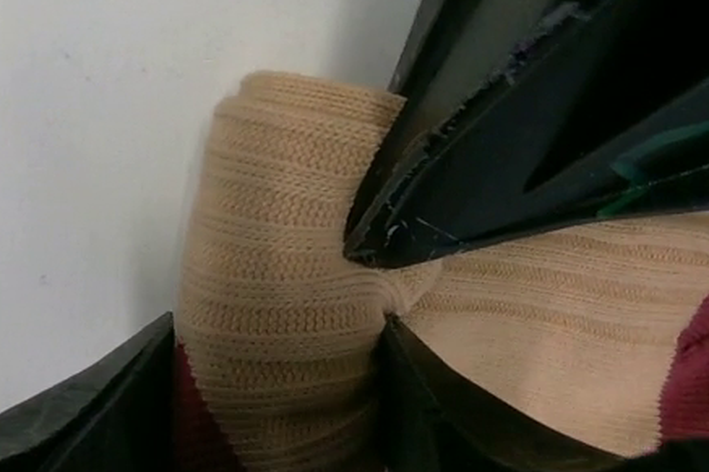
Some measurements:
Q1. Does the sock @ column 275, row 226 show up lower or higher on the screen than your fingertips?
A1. Higher.

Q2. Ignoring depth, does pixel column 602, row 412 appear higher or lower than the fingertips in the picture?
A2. Lower.

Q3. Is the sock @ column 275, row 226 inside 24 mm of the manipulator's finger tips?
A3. No.

